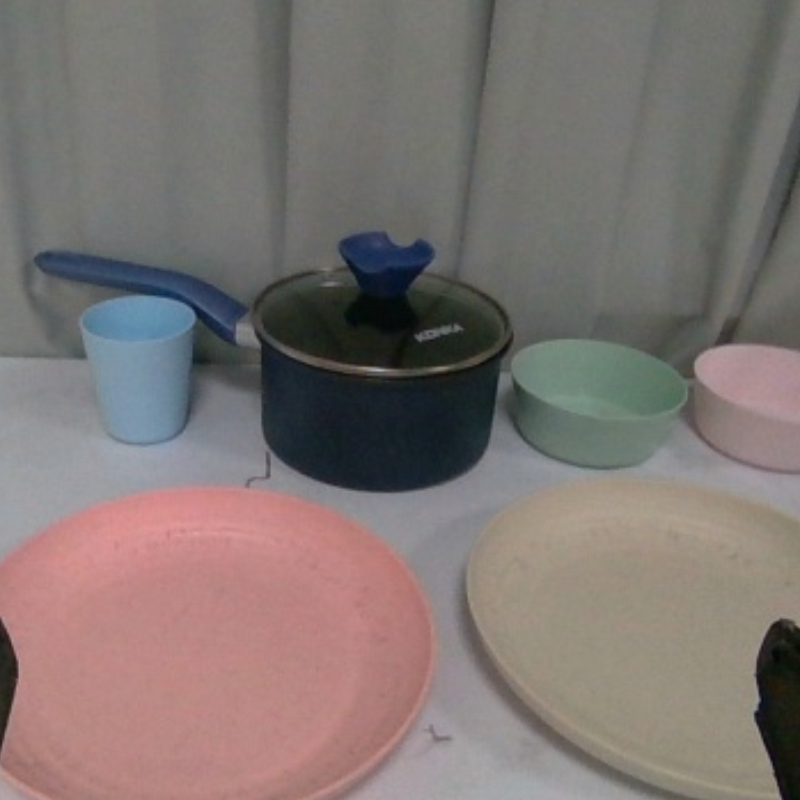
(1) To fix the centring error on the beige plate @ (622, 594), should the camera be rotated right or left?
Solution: right
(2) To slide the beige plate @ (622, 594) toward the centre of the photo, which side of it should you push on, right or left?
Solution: right
